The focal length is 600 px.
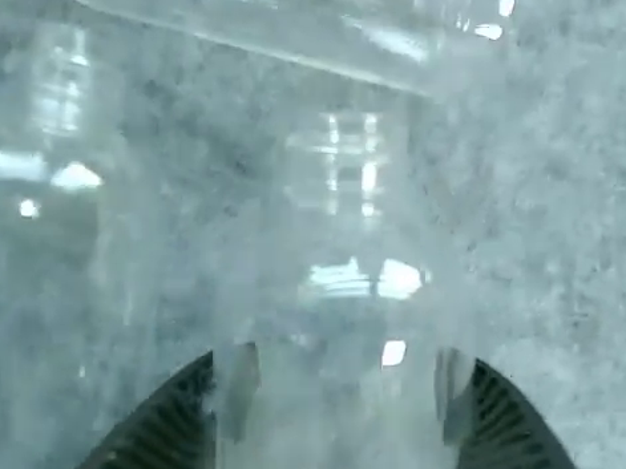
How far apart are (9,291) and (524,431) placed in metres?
0.106

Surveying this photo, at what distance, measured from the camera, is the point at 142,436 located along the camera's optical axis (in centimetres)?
9.4

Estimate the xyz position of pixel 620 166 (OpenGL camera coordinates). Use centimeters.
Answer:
(8.6, 1.9, -16.6)

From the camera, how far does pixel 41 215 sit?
133 millimetres

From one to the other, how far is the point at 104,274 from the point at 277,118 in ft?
0.178

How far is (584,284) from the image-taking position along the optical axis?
15.8cm

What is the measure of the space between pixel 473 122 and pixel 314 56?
45 mm

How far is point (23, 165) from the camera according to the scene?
0.440 feet

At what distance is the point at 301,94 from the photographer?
5.88 inches

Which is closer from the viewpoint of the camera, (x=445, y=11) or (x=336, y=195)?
(x=336, y=195)

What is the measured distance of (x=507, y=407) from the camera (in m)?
0.105

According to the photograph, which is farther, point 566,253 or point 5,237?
point 566,253

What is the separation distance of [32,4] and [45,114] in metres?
0.026

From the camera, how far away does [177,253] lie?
0.452ft

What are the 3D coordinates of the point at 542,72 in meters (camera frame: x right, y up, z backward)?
(0.064, 0.045, -0.165)

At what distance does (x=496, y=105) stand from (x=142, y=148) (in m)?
0.092

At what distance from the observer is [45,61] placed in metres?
0.138

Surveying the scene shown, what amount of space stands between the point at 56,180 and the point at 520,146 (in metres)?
0.116

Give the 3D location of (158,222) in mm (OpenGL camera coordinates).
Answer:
(-35, 3, -138)

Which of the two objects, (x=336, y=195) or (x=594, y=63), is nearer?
(x=336, y=195)

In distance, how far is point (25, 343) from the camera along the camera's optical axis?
129mm
